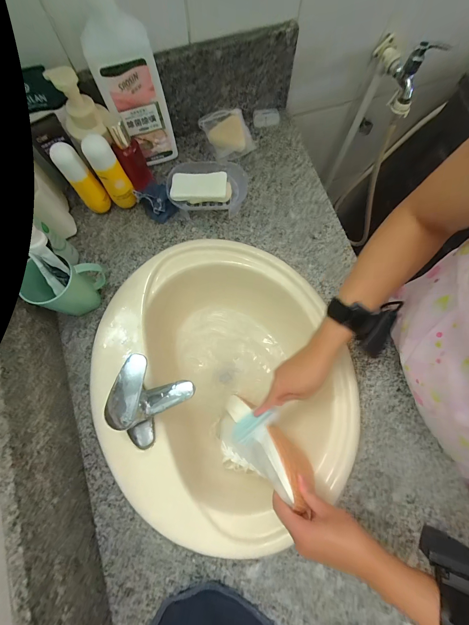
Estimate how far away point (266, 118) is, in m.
0.604
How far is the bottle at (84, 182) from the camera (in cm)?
50.6
